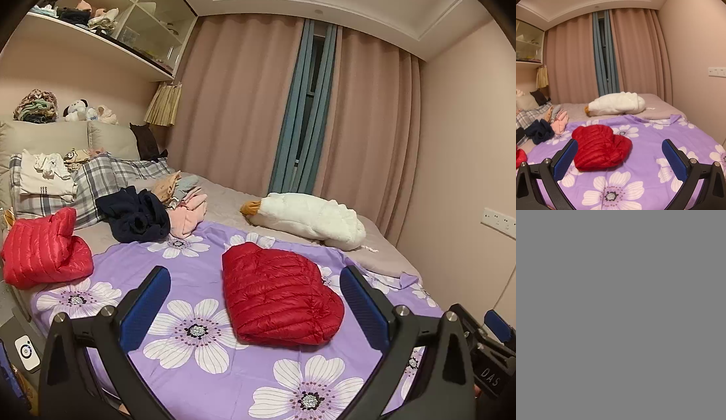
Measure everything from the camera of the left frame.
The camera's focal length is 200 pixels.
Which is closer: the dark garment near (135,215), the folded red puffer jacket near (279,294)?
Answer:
The folded red puffer jacket
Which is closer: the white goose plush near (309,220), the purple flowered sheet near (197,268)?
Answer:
The purple flowered sheet
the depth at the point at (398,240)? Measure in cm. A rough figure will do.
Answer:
158 centimeters
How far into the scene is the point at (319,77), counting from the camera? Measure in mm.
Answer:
1423 millimeters
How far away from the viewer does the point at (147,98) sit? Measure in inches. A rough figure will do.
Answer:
61 inches
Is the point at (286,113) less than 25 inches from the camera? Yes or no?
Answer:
No
